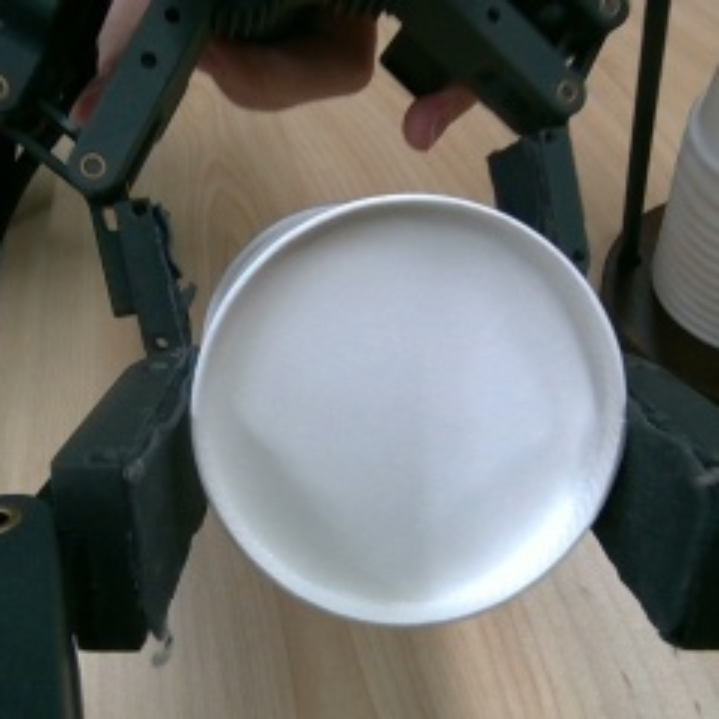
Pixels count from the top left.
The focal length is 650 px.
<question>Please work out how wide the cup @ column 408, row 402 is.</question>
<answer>I'd put it at 2.1 inches.</answer>
